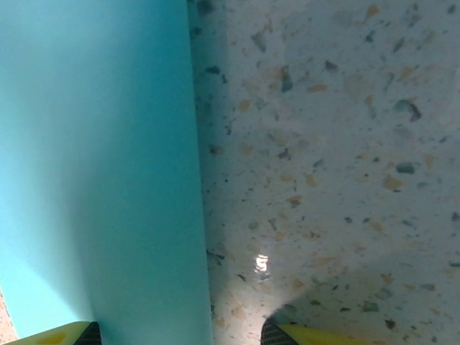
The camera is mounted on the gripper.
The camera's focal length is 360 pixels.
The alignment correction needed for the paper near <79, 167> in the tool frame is 24 mm left and 45 mm up.
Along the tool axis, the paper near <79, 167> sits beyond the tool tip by 7 mm.
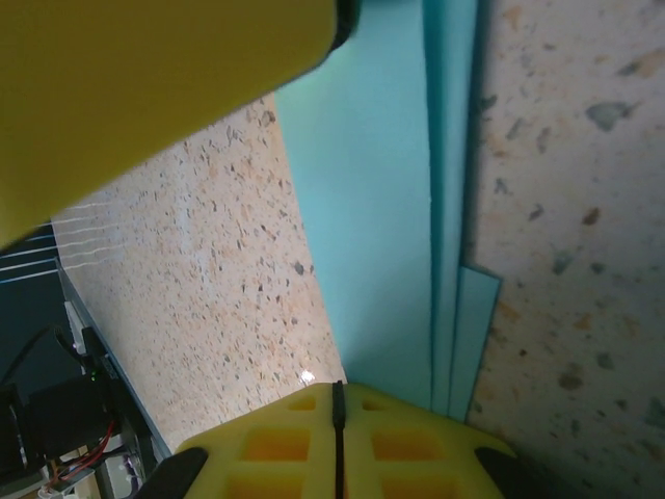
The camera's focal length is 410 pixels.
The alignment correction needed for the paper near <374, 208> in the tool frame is 6 mm right and 47 mm up.
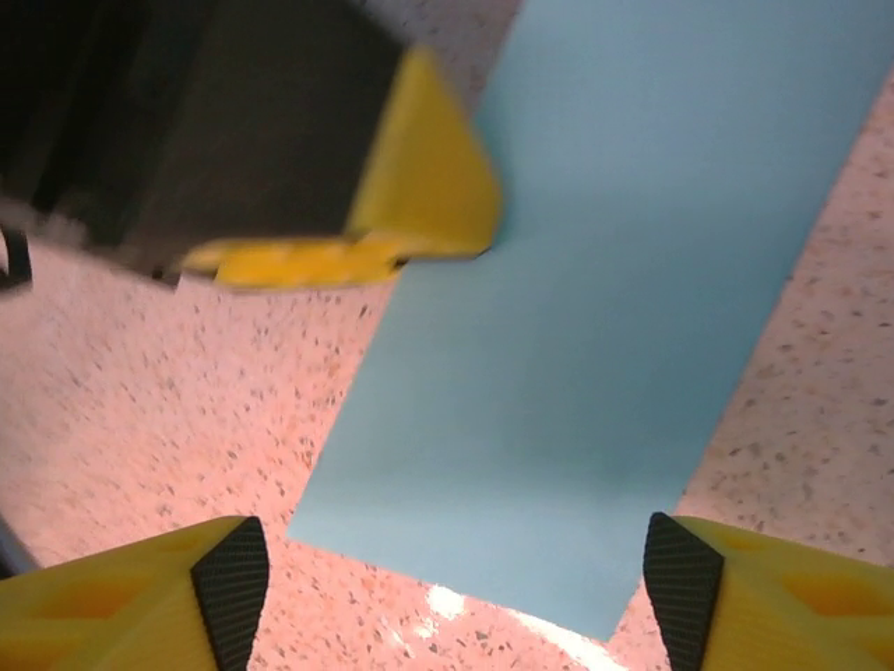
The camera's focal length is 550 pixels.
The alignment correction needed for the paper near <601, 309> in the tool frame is 44 mm right and 8 mm up.
